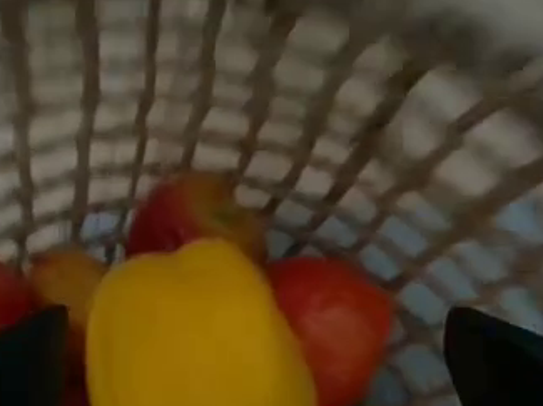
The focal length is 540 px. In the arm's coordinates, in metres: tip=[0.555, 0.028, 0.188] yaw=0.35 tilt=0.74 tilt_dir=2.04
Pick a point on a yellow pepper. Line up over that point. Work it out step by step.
Yellow pepper: at (192, 361)
Going straight down, the gripper lands at: (272, 370)
Error right in the picture ~ -0.021 m
Error up in the picture ~ 0.003 m
Picture right, in the arm's axes = (cos(yaw), sin(yaw)) = (cos(0.35), sin(0.35)) = (0.939, 0.343)
Picture up, in the arm's axes = (-sin(yaw), cos(yaw)) = (-0.343, 0.939)
Move = error right * picture right + error up * picture up = -0.021 * (0.939, 0.343) + 0.003 * (-0.343, 0.939) = (-0.021, -0.004) m
Goal = tip + move = (0.555, 0.028) + (-0.021, -0.004) = (0.534, 0.024) m
Distance to move = sqrt((-0.021)**2 + (-0.004)**2) = 0.021 m
Lined up before moving (within 0.02 m)? 0.021 >= 0.02, so no
